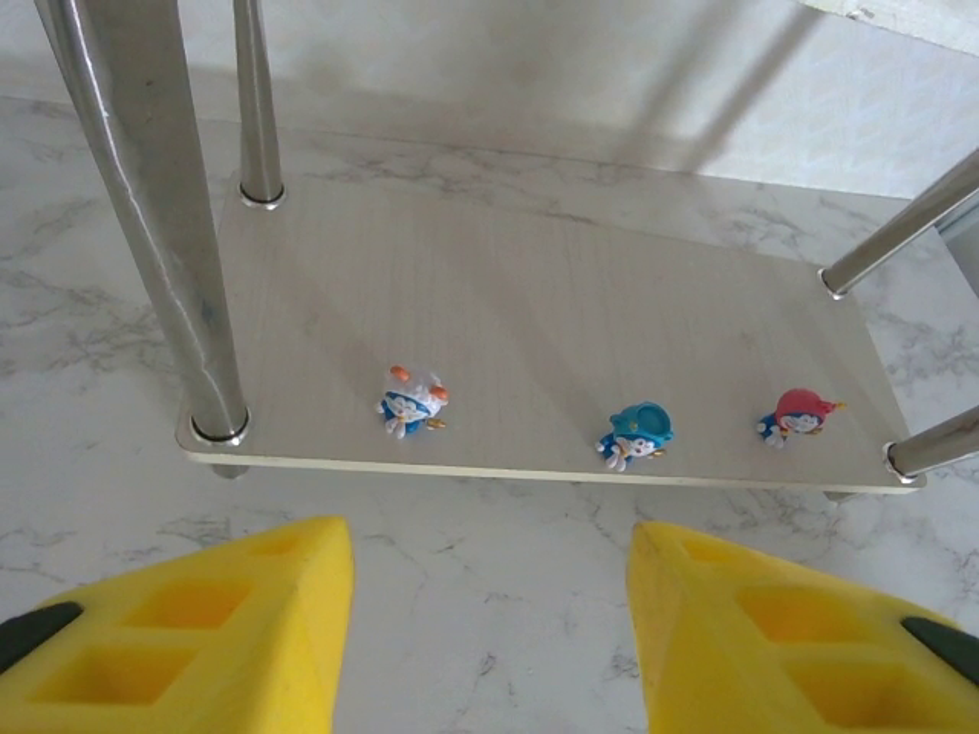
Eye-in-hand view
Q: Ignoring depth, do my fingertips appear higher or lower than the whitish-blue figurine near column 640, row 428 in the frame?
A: lower
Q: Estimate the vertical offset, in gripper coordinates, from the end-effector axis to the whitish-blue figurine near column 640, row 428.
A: down 0.121 m
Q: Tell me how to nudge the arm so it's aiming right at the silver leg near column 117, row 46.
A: left 0.079 m, up 0.070 m
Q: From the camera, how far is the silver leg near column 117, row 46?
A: 0.123 m
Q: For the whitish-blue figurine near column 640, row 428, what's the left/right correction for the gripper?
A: right 0.080 m
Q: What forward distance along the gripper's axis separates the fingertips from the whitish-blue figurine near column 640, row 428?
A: 0.204 m
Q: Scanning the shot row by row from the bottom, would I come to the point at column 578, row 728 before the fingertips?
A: yes
